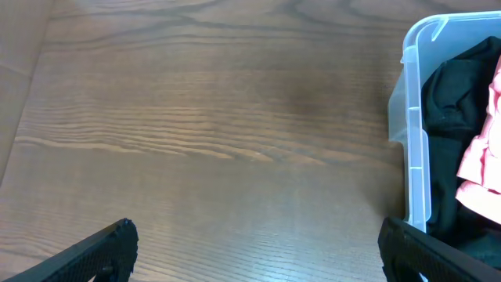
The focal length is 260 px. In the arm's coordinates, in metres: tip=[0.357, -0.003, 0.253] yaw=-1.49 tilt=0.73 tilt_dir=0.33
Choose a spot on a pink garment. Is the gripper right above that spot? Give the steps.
Pink garment: pixel (477, 195)
Where the gripper would land: (292, 213)
Error right in the image ≈ 0.172 m
Error up in the image ≈ 0.020 m
Image right, in the arm's axes = (cos(yaw), sin(yaw)) = (cos(-1.49), sin(-1.49)) = (0.081, -0.997)
Image up, in the arm's axes = (-sin(yaw), cos(yaw)) = (0.997, 0.081)
Move = error right * image right + error up * image up = 0.172 * (0.081, -0.997) + 0.020 * (0.997, 0.081) = (0.034, -0.170) m
Target = tip + move = (0.357, -0.003) + (0.034, -0.170) = (0.391, -0.173) m
Length of the move = sqrt(0.034^2 + (-0.170)^2) = 0.173 m
Lined up (within 0.02 m)? 0.173 >= 0.02, so no
